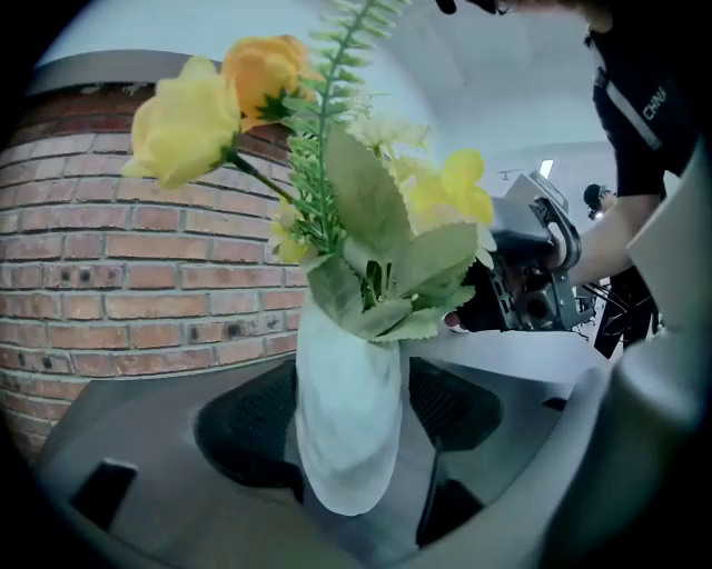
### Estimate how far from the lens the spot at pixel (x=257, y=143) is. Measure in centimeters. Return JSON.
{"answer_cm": 34.1}

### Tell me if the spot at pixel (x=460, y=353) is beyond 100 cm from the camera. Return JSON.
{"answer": false}

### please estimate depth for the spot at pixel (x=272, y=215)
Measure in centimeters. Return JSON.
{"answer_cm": 39.5}

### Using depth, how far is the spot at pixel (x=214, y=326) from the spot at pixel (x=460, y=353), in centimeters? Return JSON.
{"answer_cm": 62.8}

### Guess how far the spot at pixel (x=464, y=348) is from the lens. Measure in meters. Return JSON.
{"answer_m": 0.444}

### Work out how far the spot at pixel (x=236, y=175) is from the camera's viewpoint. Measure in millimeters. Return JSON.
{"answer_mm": 318}

